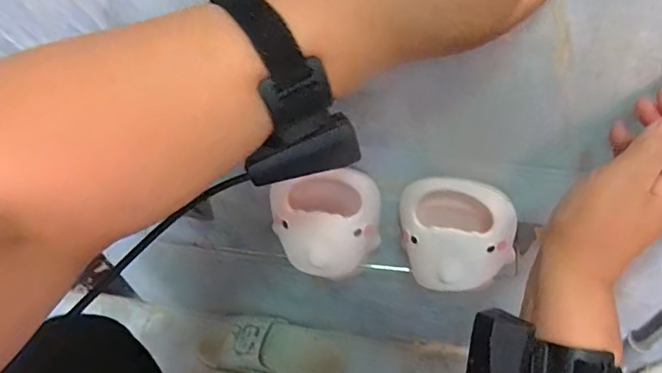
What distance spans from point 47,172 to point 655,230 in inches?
13.08

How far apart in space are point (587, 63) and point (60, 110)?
0.328m

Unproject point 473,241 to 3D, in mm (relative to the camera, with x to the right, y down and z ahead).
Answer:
(138, 53, 453)

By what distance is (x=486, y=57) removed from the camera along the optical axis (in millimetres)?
350

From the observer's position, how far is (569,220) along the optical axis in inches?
11.96

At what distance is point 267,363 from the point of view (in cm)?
87.4

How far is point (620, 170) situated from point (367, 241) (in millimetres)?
266

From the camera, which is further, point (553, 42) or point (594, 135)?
point (594, 135)

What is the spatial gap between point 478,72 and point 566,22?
69 millimetres

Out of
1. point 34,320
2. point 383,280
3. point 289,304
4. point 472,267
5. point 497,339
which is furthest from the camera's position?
point 289,304

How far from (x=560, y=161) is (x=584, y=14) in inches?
5.56

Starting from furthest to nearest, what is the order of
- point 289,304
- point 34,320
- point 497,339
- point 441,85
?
point 289,304 → point 441,85 → point 497,339 → point 34,320

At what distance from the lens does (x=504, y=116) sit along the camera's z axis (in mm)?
394

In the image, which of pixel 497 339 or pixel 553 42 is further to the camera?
pixel 553 42

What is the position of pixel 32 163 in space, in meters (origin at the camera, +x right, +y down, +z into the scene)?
(-0.118, -0.009, 0.199)

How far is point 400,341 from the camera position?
859mm

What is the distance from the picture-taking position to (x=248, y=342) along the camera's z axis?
827 millimetres

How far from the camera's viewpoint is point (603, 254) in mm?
292

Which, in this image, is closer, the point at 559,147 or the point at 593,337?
the point at 593,337

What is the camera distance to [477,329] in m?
0.293

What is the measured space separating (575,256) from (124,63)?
27.9 centimetres

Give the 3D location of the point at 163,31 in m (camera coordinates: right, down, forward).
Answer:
(-0.078, -0.072, 0.232)

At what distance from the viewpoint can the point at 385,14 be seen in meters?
0.253
